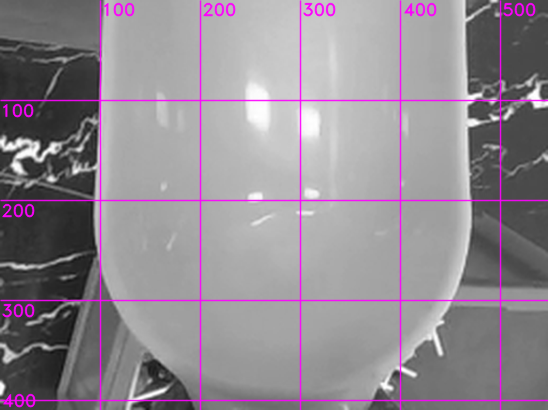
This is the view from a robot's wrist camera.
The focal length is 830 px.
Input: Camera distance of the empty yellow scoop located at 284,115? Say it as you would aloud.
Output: eleven centimetres
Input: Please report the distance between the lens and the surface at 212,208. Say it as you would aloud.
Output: eleven centimetres
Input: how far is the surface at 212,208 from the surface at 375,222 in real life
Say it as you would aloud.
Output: two centimetres
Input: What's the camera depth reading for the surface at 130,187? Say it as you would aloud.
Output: twelve centimetres
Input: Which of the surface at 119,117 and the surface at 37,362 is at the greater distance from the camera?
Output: the surface at 37,362
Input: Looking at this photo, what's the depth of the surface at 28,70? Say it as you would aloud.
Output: thirty-two centimetres
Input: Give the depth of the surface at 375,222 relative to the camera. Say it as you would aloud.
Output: eleven centimetres
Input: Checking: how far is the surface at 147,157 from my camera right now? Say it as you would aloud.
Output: eleven centimetres
